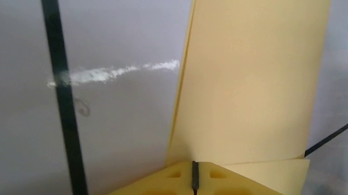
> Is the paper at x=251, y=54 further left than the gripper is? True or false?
false
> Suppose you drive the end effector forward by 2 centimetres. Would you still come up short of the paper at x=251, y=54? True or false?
true
